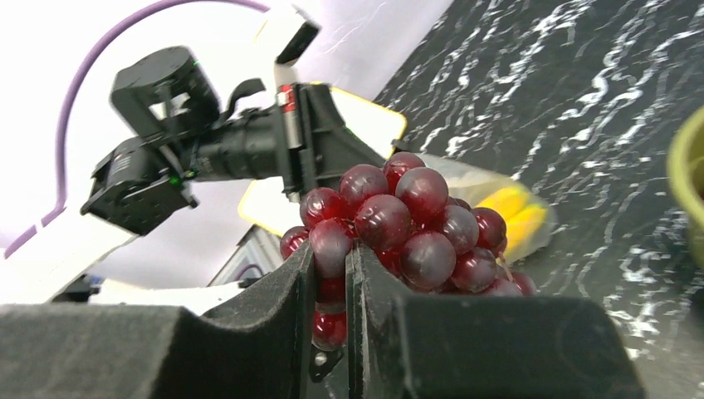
Input: Report the point-to-point distance between the spot at column 371, row 105 and the spot at column 141, row 109. Use centimeters.
Output: 47.3 cm or so.
Input: Report the point-to-point distance between the spot at column 193, row 230 and the spot at column 276, row 319. Use centimeters.
Output: 79.8 cm or so.
Input: Report the point-to-point distance between the spot at column 548, row 212 and the spot at column 37, row 188. Use centimeters.
Output: 80.9 cm or so.
Input: In terms of distance to the camera, which is greater: the spot at column 144, row 249 or the spot at column 276, row 319?
Output: The spot at column 144, row 249, I'd say.
Input: How far away from the viewer does the spot at column 37, row 188 sit in centimeters?
Output: It's roughly 60.8 cm from the lens.
